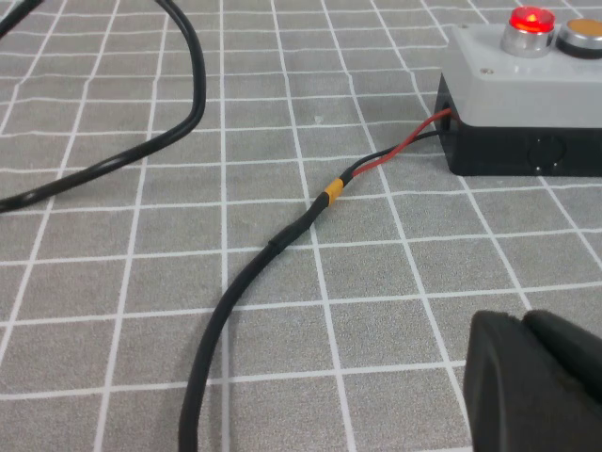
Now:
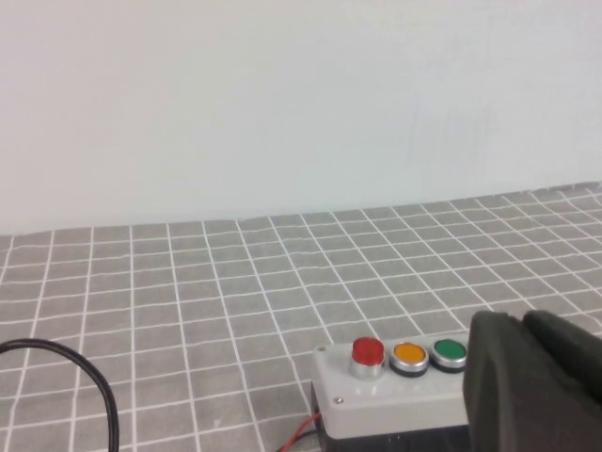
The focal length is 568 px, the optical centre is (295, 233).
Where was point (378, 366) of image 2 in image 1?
[544, 40]
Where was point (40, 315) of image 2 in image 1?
[119, 12]
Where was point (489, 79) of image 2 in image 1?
out of view
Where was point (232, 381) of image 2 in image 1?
[337, 86]
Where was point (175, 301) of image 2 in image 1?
[270, 12]
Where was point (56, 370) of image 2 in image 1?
[136, 58]
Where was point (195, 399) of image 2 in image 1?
[292, 98]
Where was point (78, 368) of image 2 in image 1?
[160, 59]
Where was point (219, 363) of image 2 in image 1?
[322, 68]
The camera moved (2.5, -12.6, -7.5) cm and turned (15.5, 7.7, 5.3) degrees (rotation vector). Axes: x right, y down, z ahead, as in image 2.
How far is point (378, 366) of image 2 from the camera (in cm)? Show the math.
In image 1: (544, 40)
Lens distortion: small
Without the rotation = (544, 40) rotated by (-15.5, -7.7, -5.3) degrees = (437, 189)
Parallax in y = 189 - 366 = -177 px
Pixels from centre = 189 - 233 = -44 px
Depth = (focal length * move down - pixels from centre * move ahead) / parallax = (568 * (-12.6) - (-44) * (-7.5)) / (-177) = (-7156.8 - 330) / (-177) = -7486.8 / (-177) = 42.3 cm
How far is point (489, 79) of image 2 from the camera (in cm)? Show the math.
In image 1: out of view, so can't triangulate
Estimated depth ~ 83.2 cm
